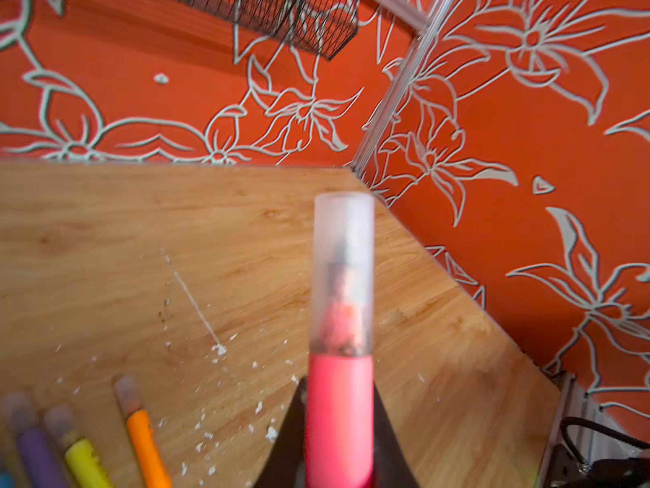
I need the actual distance from the pink marker pen at x=339, y=413 to point x=284, y=61, not the on-screen one.
1) 0.628 m
2) 0.345 m
-> 1)
At what distance from the camera does point x=284, y=61 appear?
1) 0.550 m
2) 0.277 m
3) 1.091 m
4) 2.164 m
-> 1)
Which of these two is further from the camera: point x=72, y=141, the pink marker pen at x=339, y=413?
1) point x=72, y=141
2) the pink marker pen at x=339, y=413
-> 1)
How far is point x=278, y=122 from point x=521, y=173?
1) 0.562 m
2) 1.117 m
3) 2.219 m
4) 4.409 m
-> 1)
Quick one: depth of point x=278, y=122?
1) 0.122 m
2) 0.642 m
3) 0.212 m
4) 0.369 m
-> 2)
depth of point x=371, y=95
1) 1.317 m
2) 4.032 m
3) 2.304 m
4) 0.752 m
-> 4)
